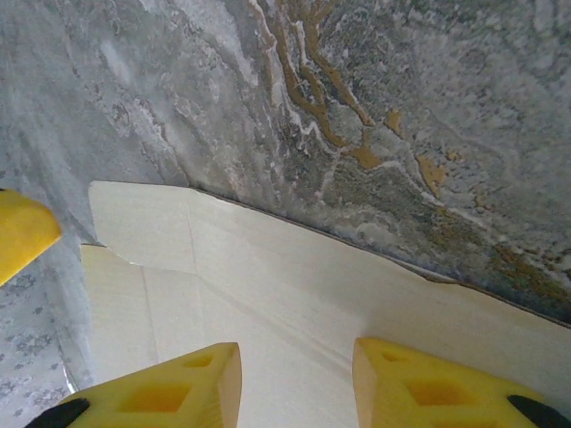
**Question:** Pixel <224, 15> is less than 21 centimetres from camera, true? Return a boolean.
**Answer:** True

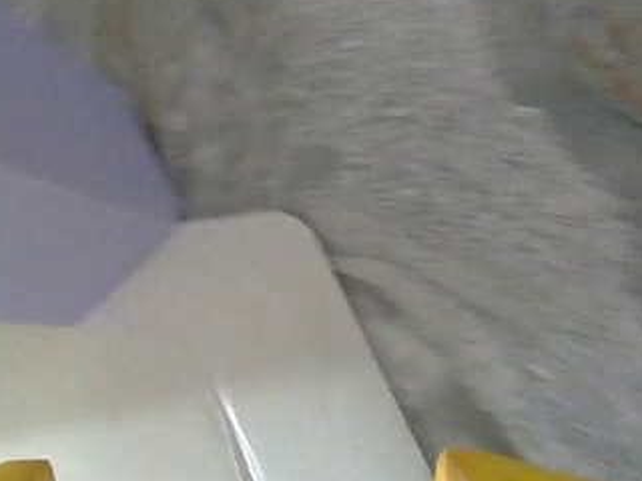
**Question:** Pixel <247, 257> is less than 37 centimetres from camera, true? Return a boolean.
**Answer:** True

